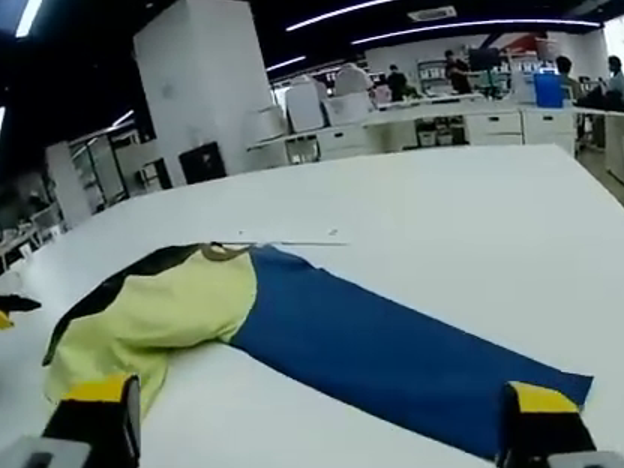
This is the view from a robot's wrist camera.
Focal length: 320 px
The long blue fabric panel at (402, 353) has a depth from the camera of 24.0 cm.
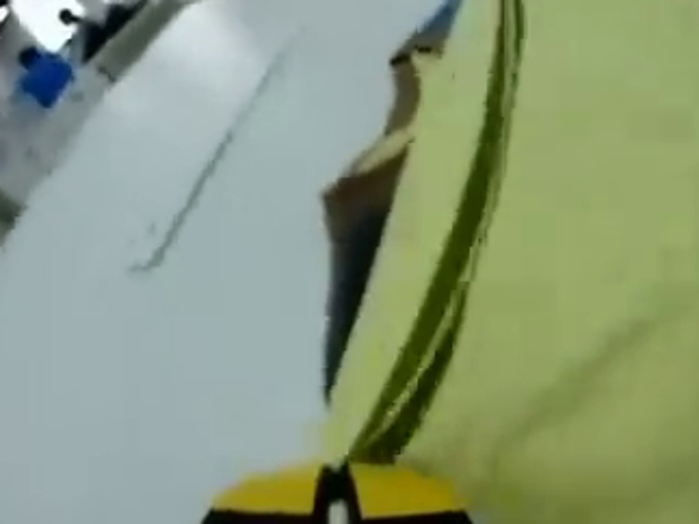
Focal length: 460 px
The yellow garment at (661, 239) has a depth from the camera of 11.8 cm.
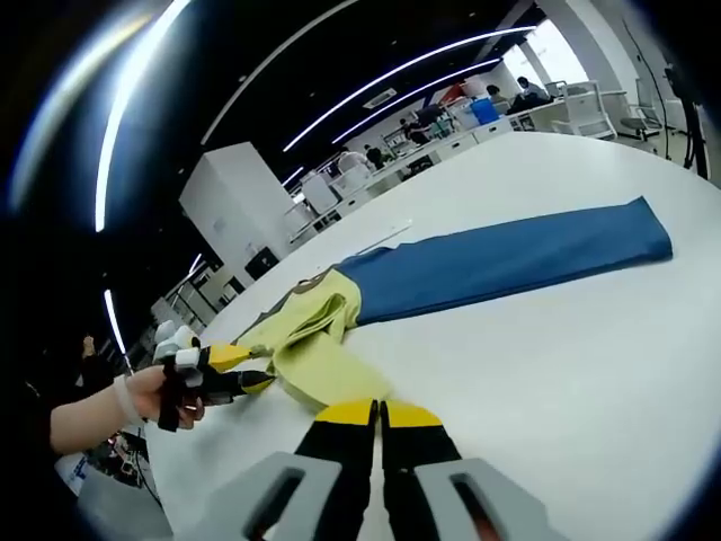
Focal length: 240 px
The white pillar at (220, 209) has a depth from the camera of 244.8 cm.
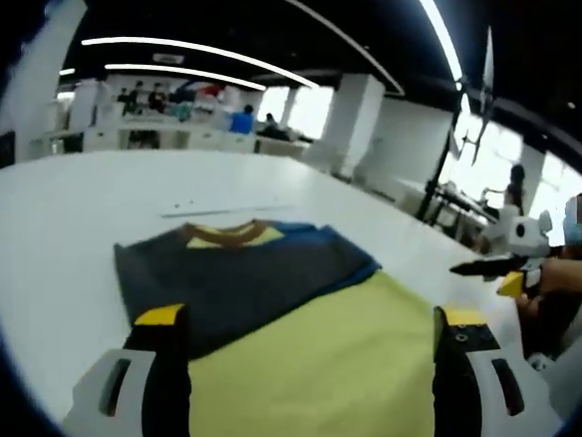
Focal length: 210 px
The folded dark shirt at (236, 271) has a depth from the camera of 22.1 cm.
